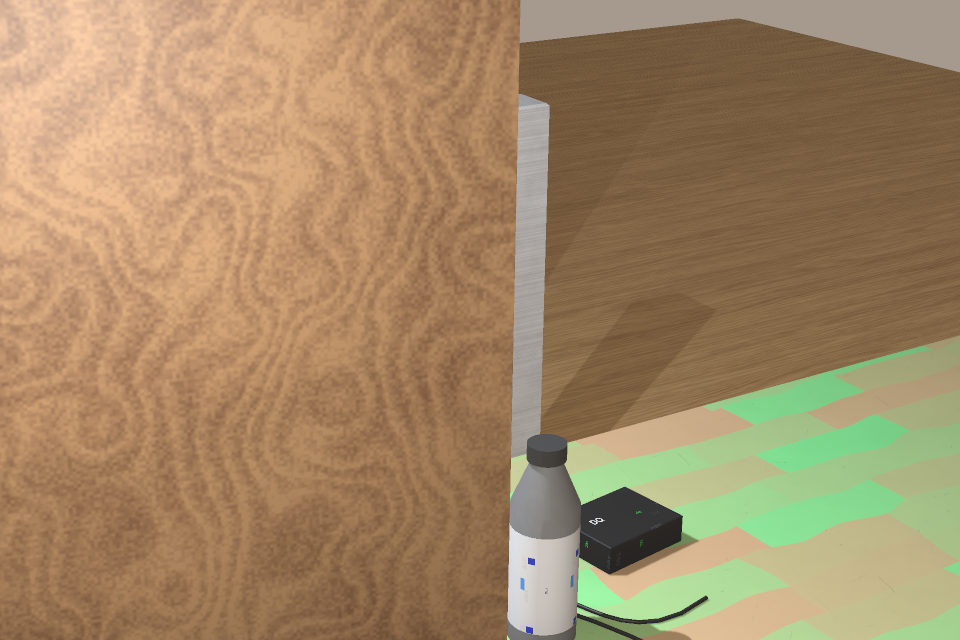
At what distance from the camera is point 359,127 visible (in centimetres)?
69.9

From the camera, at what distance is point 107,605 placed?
2.434 feet

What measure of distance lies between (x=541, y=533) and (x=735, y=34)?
5813 millimetres

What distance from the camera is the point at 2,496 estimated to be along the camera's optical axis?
0.703 m

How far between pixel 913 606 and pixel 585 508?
0.922 feet

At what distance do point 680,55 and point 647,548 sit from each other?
16.878 feet

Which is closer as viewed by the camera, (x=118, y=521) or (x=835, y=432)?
(x=118, y=521)

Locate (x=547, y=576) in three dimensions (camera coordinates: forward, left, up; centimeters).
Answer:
(112.5, -5.0, -19.1)

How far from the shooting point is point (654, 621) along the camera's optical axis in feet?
3.894

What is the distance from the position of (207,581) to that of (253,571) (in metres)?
0.023

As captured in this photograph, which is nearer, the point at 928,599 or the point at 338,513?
the point at 338,513

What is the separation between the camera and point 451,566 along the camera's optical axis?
803 mm

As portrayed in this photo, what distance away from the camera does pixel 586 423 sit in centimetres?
294.5

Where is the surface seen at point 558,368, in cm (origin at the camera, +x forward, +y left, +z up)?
(319.4, -16.6, -10.2)

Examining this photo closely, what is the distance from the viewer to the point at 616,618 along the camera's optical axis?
118.9 cm

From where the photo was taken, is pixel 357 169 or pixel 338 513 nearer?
pixel 357 169

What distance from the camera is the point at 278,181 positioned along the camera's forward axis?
2.281 feet

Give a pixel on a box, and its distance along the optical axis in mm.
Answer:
[625, 529], 1274 mm
